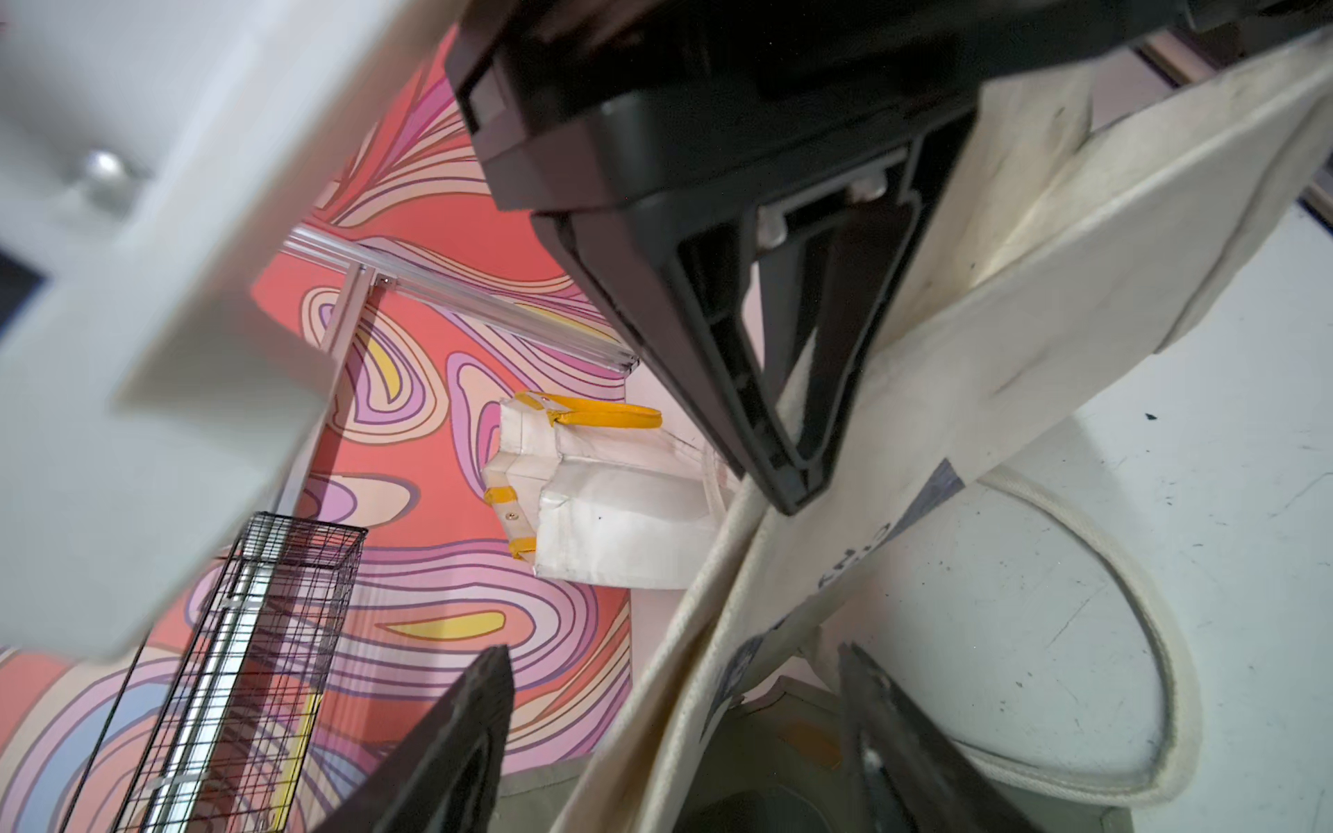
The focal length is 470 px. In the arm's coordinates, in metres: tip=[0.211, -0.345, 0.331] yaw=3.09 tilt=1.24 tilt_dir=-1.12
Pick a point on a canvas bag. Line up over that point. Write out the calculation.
Canvas bag: at (1136, 206)
Spot straight below the gripper: (1147, 678)
Gap right in the picture ≈ 0.091 m (measured in the arm's xy plane; from this camera angle, the point appears left of the landing spot)
Gap up in the picture ≈ 0.091 m
Picture right, in the arm's axes = (cos(yaw), sin(yaw)) = (cos(3.09), sin(3.09)) = (-0.999, 0.052)
Picture up, in the arm's axes = (-sin(yaw), cos(yaw)) = (-0.052, -0.999)
Move = gap right × picture right + gap up × picture up = 0.091 × (-0.999, 0.052) + 0.091 × (-0.052, -0.999) = (-0.096, -0.086) m
Goal = tip + move = (0.211, -0.345) + (-0.096, -0.086) = (0.115, -0.431) m
Length of the move = √((-0.096)² + (-0.086)²) = 0.129 m
Lined up before the move (within 0.02 m)? 0.129 ≥ 0.02, so no
